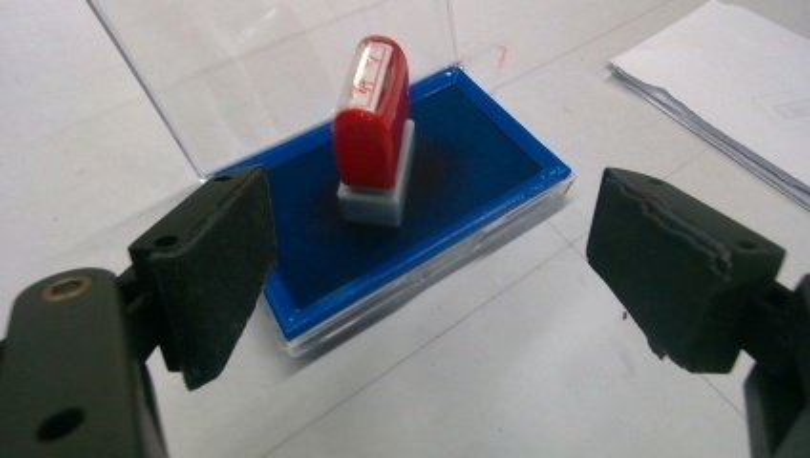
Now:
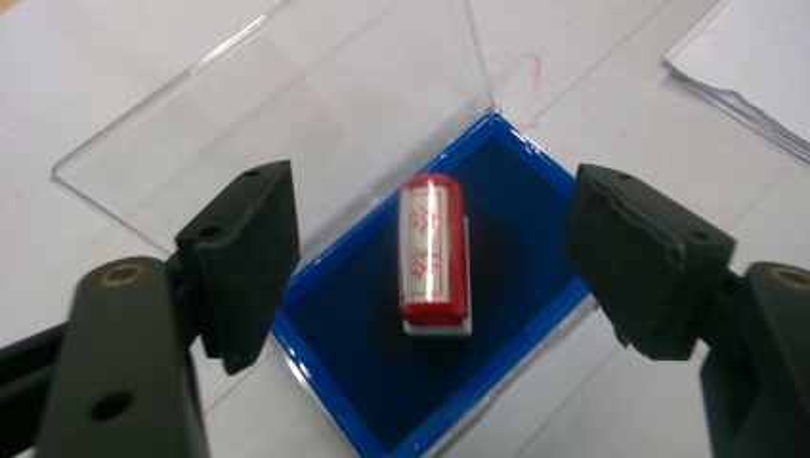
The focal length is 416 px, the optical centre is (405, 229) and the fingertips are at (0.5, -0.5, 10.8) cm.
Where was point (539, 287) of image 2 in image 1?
[471, 196]
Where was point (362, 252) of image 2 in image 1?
[315, 151]
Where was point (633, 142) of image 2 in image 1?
[575, 116]
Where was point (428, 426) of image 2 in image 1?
[338, 295]
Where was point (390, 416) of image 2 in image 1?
[310, 280]
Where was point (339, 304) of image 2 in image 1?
[283, 185]
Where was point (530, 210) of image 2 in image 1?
[474, 141]
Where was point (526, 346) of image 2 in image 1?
[448, 239]
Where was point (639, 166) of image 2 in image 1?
[577, 134]
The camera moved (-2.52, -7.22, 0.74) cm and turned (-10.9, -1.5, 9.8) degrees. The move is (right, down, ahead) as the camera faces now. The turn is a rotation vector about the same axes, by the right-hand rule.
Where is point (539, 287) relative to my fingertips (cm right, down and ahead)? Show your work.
Same point in image 1: (471, 196)
Lens distortion: small
Without the rotation = (471, 196) rotated by (10.9, 1.5, -9.8) degrees = (471, 102)
Disparity in y = 102 - 287 = -185 px
Pixels from centre = 102 - 229 = -127 px
Depth = (focal length × move down - pixels from centre × move ahead) / disparity = (416 × (-7.22) - (-127) × 0.74) / (-185) = (-3003.52 - (-93.98)) / (-185) = -2909.54 / (-185) = 15.7 cm
Right of the camera = (x - centre x) × depth / focal length = (539 - 405) × 15.7 / 416 = 5.1 cm
Down from the camera = (y - centre y) × depth / focal length = (287 - 229) × 15.7 / 416 = 2.2 cm
From the fingertips = (right, down, depth) - fingertips = (5.1, 2.2, 15.7) - (0.5, -0.5, 10.8) = (4.6, 2.7, 4.9) cm
Between the fingers? no
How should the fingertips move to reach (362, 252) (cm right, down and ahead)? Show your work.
Same point in image 1: (315, 151)
Lens distortion: small
Without the rotation = (315, 151) rotated by (10.9, 1.5, -9.8) degrees = (302, 83)
Disparity in y = 83 - 252 = -169 px
Pixels from centre = 83 - 229 = -146 px
Depth = (focal length × move down - pixels from centre × move ahead) / disparity = (416 × (-7.22) - (-146) × 0.74) / (-169) = (-3003.52 - (-108.04)) / (-169) = -2895.48 / (-169) = 17.1 cm
Right of the camera = (x - centre x) × depth / focal length = (362 - 405) × 17.1 / 416 = -1.8 cm
Down from the camera = (y - centre y) × depth / focal length = (252 - 229) × 17.1 / 416 = 0.9 cm
From the fingertips = (right, down, depth) - fingertips = (-1.8, 0.9, 17.1) - (0.5, -0.5, 10.8) = (-2.3, 1.4, 6.3) cm
Between the fingers? no
